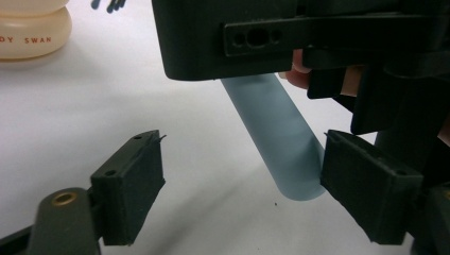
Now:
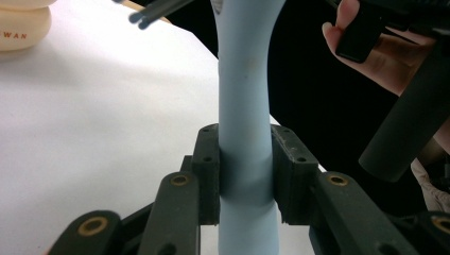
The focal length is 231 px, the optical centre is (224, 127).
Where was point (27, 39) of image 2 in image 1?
[52, 42]
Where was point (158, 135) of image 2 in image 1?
[184, 113]
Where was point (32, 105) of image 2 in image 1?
[65, 100]
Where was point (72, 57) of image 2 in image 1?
[97, 52]
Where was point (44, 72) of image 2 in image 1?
[73, 70]
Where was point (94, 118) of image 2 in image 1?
[121, 104]
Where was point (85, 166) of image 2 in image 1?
[115, 148]
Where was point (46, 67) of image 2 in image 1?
[74, 65]
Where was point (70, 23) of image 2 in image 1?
[93, 22]
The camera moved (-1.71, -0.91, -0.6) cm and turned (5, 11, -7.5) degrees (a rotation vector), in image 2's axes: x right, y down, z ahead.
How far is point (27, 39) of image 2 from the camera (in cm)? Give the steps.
Match in image 1: (52, 42)
Lens distortion: small
Corrected for the turn = (52, 42) rotated by (-5, -11, 7.5) degrees = (-7, 24)
Parallax in x = -7 - 27 = -34 px
Pixels from centre = -7 - 224 = -231 px
Depth = (focal length * move right - pixels from centre * move ahead) / parallax = (231 * (-1.71) - (-231) * (-0.6)) / (-34) = (-395.01 - 138.6) / (-34) = -533.61 / (-34) = 15.7 cm
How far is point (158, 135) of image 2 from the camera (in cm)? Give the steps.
Match in image 1: (184, 113)
Lens distortion: small
Corrected for the turn = (184, 113) rotated by (-5, -11, 7.5) degrees = (137, 125)
Parallax in x = 137 - 158 = -21 px
Pixels from centre = 137 - 224 = -87 px
Depth = (focal length * move right - pixels from centre * move ahead) / parallax = (231 * (-1.71) - (-87) * (-0.6)) / (-21) = (-395.01 - 52.2) / (-21) = -447.21 / (-21) = 21.3 cm
